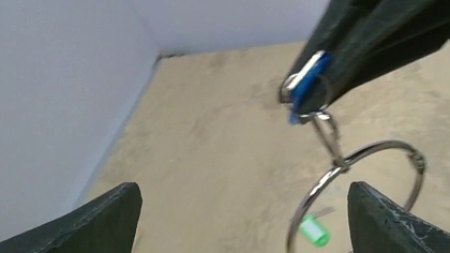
### What side-to-side motion aligns the claw with the green-tagged key?
(A) right by 6.7 centimetres
(B) left by 6.7 centimetres
A

### Distance from the jaw tips to the green-tagged key along the approach axis?
(A) 38.1 centimetres
(B) 8.1 centimetres
(C) 17.6 centimetres
C

